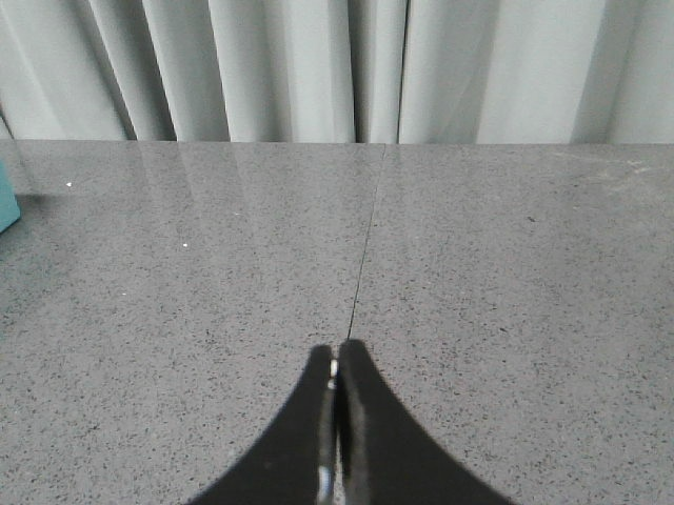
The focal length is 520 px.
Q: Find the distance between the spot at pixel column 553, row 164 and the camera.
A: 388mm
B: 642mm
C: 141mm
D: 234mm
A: B
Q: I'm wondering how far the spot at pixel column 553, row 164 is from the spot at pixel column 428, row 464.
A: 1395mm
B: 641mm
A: B
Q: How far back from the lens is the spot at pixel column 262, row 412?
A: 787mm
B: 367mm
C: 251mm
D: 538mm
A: B
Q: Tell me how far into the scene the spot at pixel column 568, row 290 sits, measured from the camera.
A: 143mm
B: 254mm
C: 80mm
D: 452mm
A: D
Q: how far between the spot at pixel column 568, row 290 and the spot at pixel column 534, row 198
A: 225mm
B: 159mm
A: B
